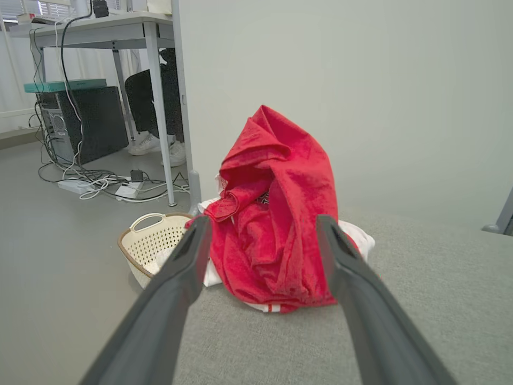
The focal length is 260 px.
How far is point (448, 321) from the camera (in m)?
0.253
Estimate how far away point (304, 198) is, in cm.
24.0
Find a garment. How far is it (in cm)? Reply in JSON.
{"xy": [274, 214], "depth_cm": 24.8}
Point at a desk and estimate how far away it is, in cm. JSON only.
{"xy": [105, 32], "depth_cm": 114.1}
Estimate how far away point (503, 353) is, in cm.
22.2
